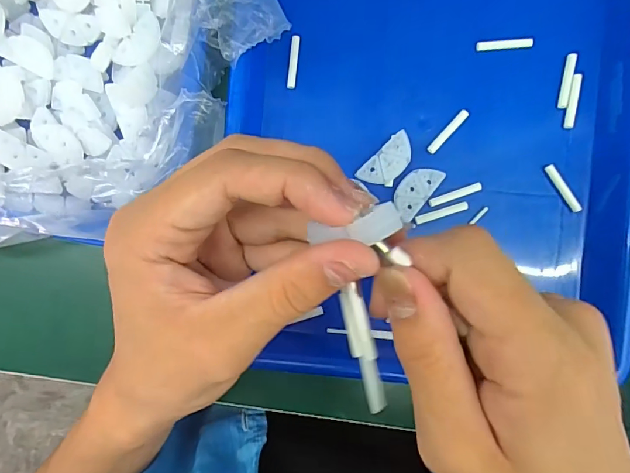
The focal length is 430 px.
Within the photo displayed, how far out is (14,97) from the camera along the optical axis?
266 millimetres

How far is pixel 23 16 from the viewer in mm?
280

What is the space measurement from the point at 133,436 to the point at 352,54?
0.257 meters

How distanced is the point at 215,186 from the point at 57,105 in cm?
20.4

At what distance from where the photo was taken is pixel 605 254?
0.915 ft

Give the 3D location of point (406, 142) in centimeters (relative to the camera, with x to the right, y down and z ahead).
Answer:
(5.7, -5.9, 27.9)

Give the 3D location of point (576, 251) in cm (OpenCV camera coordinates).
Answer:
(16.5, 1.0, 29.0)

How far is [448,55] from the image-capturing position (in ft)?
0.950

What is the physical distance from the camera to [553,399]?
0.129 meters

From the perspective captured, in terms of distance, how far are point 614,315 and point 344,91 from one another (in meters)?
0.214

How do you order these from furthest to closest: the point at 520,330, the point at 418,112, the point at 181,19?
the point at 418,112 > the point at 181,19 > the point at 520,330

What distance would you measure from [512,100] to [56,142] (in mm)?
295

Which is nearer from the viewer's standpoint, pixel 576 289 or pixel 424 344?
pixel 424 344

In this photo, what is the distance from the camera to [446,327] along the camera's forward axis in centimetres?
14.2

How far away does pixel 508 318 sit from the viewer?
0.133 m

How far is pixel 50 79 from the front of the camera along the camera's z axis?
27.2cm

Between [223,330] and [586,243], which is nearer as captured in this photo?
[223,330]

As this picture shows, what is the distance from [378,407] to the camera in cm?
16.6

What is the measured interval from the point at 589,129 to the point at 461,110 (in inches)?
3.09

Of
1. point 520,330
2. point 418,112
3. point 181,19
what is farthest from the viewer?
point 418,112

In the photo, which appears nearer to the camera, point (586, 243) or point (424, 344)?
point (424, 344)

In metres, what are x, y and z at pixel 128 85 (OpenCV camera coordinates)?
(-0.119, -0.096, 0.268)

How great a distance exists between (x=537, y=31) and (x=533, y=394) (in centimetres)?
24.7
